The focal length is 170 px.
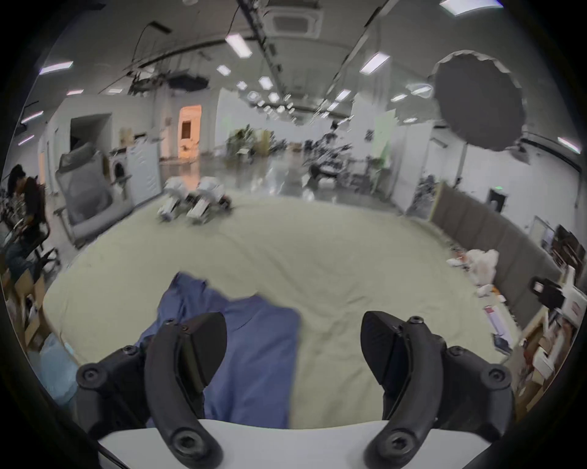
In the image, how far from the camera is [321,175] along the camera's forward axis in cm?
386.4

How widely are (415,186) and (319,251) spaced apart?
9.269ft

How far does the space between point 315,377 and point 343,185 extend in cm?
412.8

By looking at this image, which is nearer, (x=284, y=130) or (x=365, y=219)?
(x=365, y=219)

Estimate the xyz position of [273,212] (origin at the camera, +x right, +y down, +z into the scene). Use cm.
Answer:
(-10.1, -11.0, 85.0)

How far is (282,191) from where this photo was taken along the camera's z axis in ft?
9.659

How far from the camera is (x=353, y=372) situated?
0.826 feet

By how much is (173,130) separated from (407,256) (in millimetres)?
8261

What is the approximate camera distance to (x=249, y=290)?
0.409m

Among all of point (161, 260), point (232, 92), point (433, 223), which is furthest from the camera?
point (232, 92)

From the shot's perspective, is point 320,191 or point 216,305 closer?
point 216,305

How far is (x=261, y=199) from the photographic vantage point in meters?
1.000

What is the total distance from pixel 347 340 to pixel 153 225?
833mm

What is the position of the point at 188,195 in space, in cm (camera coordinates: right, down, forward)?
(-53.5, -20.0, 76.3)

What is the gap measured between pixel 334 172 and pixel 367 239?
3.527 meters

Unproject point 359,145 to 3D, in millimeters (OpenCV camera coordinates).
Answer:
(2192, -3008, 5044)

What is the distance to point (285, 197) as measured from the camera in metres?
1.081

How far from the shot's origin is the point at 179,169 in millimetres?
4060

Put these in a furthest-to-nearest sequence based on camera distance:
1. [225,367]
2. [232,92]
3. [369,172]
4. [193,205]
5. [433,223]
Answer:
[232,92] > [369,172] > [433,223] > [193,205] > [225,367]

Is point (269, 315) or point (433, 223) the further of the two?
point (433, 223)

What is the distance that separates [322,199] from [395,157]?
211.8 centimetres

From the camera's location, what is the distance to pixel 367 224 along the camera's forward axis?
2.904 feet

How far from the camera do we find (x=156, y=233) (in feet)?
1.816
